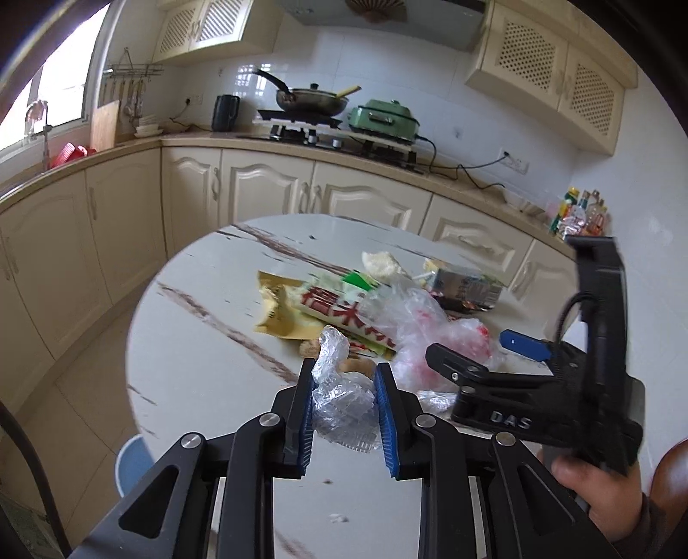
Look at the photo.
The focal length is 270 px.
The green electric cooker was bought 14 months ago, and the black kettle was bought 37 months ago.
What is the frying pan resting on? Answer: The frying pan is on the stove on the countertop.
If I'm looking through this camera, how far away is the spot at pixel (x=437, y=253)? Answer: approx. 20.8 inches
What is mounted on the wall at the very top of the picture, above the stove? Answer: A range hood.
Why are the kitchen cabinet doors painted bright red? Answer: The cabinet doors are actually cream-coloured, not red.
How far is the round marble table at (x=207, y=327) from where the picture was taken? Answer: approx. 9.9 inches
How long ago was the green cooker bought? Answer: 14 months ago
